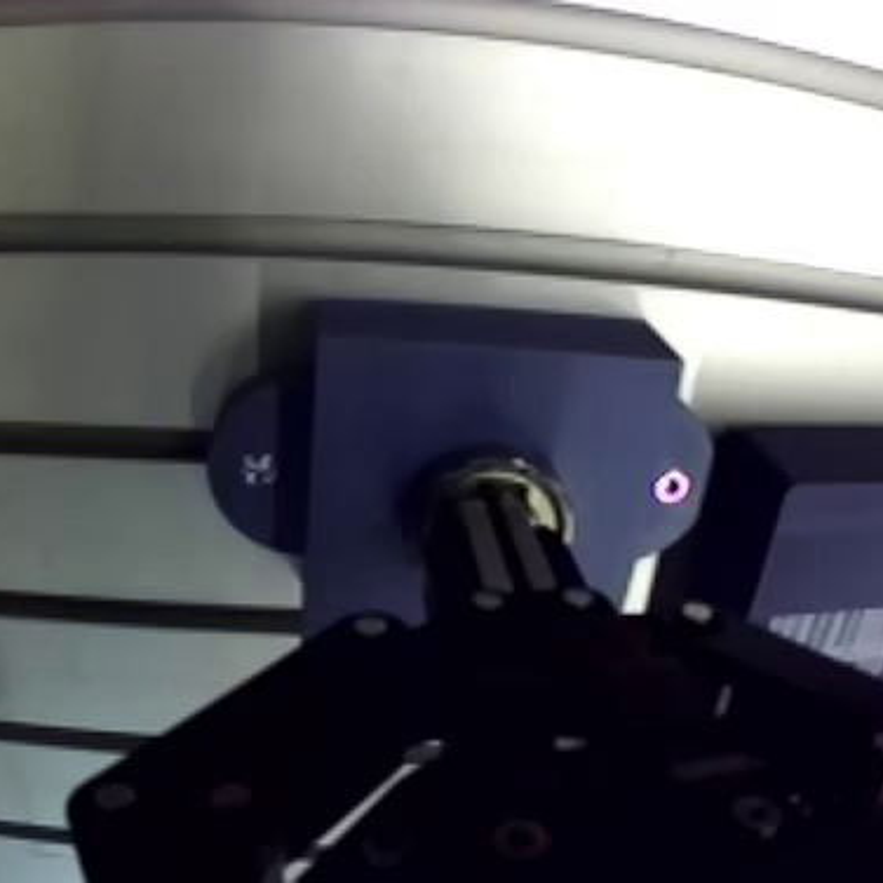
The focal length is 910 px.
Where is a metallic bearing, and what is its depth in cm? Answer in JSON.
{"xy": [508, 482], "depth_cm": 17.7}
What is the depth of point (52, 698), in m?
0.244
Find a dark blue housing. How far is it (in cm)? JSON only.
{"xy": [362, 423], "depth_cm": 17.8}
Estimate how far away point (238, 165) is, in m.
0.177
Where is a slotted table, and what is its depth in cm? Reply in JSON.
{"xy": [45, 144], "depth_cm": 17.4}
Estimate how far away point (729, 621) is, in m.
0.128
